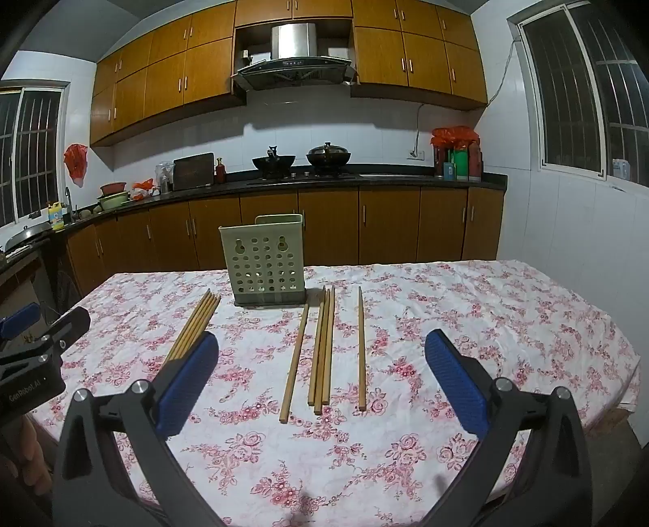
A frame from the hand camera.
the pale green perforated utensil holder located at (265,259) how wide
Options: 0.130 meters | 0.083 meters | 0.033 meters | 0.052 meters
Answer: 0.130 meters
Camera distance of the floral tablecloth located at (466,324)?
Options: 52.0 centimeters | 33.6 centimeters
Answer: 33.6 centimeters
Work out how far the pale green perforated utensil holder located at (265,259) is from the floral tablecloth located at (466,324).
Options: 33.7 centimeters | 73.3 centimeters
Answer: 33.7 centimeters
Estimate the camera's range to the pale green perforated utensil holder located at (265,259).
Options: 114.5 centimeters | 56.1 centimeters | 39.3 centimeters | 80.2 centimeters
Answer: 39.3 centimeters
